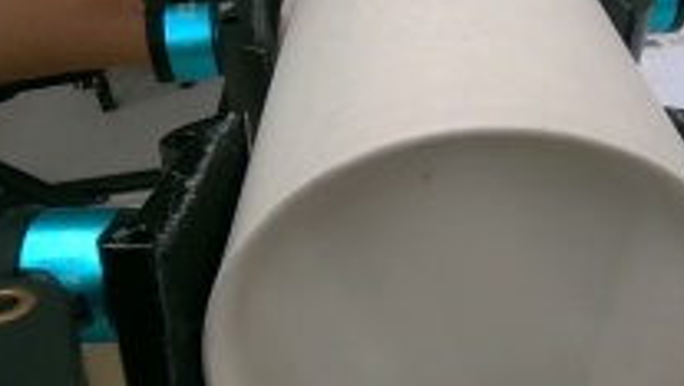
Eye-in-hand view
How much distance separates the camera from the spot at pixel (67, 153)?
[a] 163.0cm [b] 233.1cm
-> a
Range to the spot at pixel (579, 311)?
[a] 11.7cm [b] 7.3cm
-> b
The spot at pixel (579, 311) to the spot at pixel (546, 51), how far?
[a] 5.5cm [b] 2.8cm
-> b
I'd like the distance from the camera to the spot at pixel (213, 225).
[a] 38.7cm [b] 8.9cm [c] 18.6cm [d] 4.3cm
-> b
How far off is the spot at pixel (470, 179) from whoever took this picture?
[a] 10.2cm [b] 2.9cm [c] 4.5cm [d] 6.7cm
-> d
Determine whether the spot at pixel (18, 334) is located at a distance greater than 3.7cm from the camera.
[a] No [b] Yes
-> b
